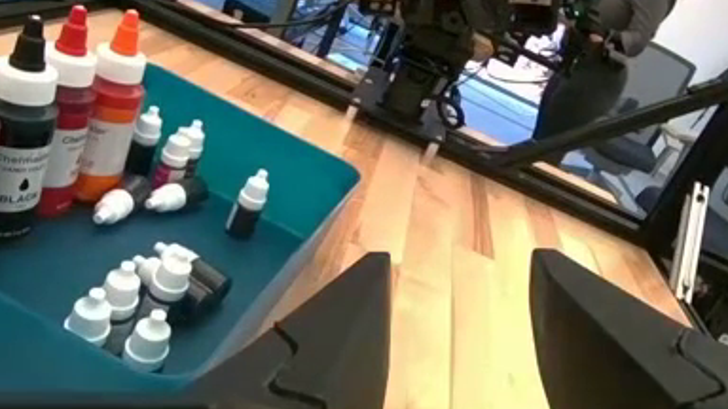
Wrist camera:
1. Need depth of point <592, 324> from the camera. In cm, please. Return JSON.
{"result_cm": 7.6}
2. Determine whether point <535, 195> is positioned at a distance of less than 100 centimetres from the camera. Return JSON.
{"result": true}
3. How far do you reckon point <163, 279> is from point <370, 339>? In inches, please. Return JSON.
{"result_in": 9.7}
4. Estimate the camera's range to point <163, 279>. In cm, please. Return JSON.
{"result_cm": 31.0}
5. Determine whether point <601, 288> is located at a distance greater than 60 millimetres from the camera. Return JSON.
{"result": true}
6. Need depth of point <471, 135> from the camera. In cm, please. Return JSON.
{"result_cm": 82.6}
